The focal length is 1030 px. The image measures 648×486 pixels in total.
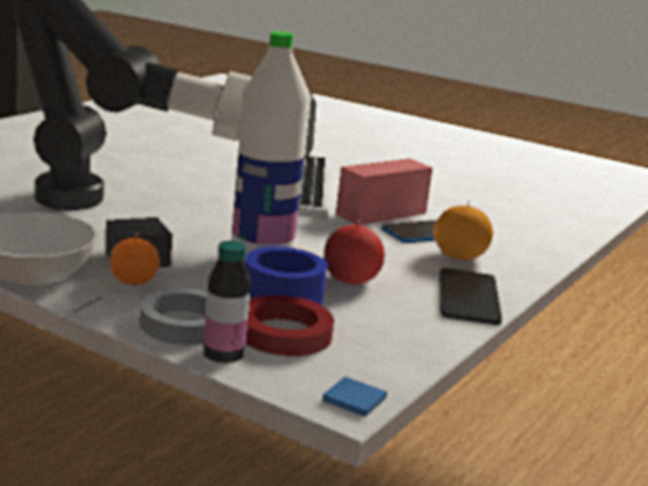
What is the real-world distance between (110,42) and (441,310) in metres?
0.583

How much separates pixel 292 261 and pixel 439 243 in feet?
0.826

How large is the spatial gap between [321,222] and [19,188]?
47.7cm

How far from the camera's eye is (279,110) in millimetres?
1292

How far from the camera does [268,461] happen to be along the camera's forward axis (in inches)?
82.44

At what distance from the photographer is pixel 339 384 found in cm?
108.5

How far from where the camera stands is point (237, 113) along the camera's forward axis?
4.587 feet

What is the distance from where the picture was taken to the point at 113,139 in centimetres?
189.8

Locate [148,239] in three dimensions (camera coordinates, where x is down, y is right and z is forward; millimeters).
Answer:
(-5, -228, 1323)

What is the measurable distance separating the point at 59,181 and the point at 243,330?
53.7 cm

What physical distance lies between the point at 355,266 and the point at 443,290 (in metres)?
0.123

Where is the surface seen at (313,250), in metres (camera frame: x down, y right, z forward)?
(0.010, -0.015, 1.468)

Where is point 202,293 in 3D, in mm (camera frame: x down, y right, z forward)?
(61, -145, 1224)

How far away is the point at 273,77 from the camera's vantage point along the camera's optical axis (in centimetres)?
129.1

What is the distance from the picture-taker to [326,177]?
175.9 cm

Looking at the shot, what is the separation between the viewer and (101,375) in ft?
7.663

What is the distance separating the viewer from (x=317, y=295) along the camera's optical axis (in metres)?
1.273
